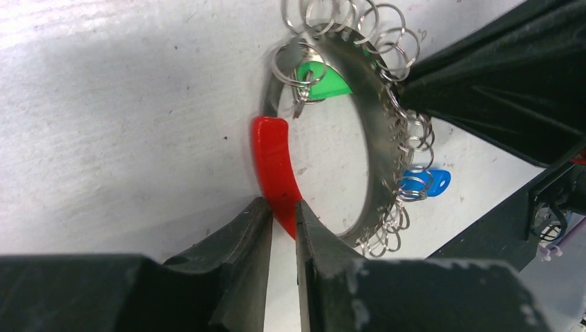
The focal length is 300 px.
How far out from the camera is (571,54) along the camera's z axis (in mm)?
114

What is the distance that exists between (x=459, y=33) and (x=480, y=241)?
0.684ft

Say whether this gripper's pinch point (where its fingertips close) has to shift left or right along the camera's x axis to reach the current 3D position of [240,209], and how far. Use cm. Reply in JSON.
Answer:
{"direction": "left", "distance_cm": 2.0}

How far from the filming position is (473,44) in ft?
0.46

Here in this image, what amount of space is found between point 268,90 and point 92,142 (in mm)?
73

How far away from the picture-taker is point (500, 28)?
5.22 inches

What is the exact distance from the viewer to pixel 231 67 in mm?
125

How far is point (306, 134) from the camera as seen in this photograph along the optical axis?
154mm

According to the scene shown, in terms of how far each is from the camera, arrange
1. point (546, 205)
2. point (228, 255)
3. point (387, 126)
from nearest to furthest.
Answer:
point (228, 255), point (387, 126), point (546, 205)

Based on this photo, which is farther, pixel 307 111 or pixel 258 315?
pixel 307 111

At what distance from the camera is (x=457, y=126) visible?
0.16 metres

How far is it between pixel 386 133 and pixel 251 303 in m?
0.13

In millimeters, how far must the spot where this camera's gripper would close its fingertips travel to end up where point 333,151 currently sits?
43

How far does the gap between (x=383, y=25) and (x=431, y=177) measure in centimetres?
11.1

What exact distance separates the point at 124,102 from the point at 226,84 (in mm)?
39

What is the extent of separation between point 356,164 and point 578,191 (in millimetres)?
352

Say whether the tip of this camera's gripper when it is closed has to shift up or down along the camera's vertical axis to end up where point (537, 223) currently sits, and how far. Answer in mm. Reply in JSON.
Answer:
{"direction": "down", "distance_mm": 46}

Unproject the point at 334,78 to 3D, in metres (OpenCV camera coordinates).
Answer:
(0.021, -0.045, 0.148)

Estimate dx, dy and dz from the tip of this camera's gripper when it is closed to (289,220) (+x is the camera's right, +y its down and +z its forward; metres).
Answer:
(0.004, 0.010, 0.010)

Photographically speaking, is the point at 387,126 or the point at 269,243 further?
the point at 387,126

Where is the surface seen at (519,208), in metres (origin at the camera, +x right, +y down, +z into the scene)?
(0.250, 0.042, 0.324)

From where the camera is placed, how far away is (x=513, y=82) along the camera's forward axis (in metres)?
0.13

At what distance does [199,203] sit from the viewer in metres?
0.14

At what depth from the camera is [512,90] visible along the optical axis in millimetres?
133

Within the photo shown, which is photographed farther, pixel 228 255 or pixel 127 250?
pixel 127 250

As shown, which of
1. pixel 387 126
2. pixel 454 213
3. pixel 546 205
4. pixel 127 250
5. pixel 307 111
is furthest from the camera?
pixel 546 205

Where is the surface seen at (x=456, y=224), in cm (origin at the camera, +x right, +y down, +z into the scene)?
(14.7, 4.9, 26.4)
